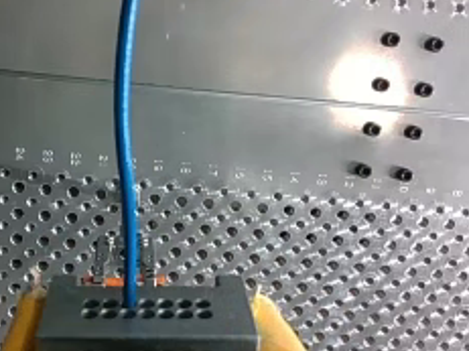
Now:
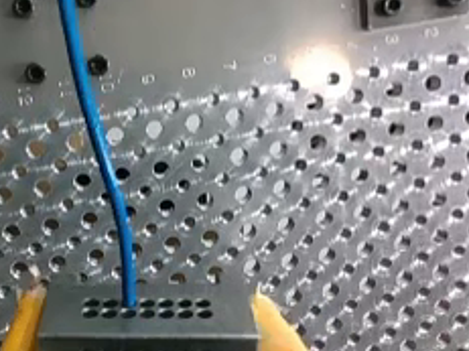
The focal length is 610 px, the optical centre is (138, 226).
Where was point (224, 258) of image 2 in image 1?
[433, 313]
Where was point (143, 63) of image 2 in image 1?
[430, 181]
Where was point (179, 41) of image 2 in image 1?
[458, 173]
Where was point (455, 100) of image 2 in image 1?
out of view
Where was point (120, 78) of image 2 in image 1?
[413, 186]
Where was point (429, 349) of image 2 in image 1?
out of view
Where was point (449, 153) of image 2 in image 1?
out of view
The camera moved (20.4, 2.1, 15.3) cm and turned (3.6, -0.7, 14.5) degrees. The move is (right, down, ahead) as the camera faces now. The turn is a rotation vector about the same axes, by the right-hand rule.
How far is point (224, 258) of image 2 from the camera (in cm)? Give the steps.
In image 1: (433, 313)
Lens distortion: small
Corrected for the turn = (433, 313) rotated by (-3.6, 0.7, -14.5) degrees = (462, 274)
Parallax in x = 462 - 224 = 238 px
Pixels from centre = 462 - 138 = 324 px
Depth = (focal length * move right - pixels from centre * move ahead) / parallax = (610 * 20.4 - 324 * 15.3) / 238 = (12444 - 4957.2) / 238 = 7486.8 / 238 = 31.5 cm
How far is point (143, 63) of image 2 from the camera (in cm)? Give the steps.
In image 1: (430, 181)
Lens distortion: small
Corrected for the turn = (430, 181) rotated by (-3.6, 0.7, -14.5) degrees = (421, 146)
Parallax in x = 421 - 143 = 278 px
Pixels from centre = 421 - 138 = 283 px
Depth = (focal length * move right - pixels from centre * move ahead) / parallax = (610 * 20.4 - 283 * 15.3) / 278 = (12444 - 4329.9) / 278 = 8114.1 / 278 = 29.2 cm
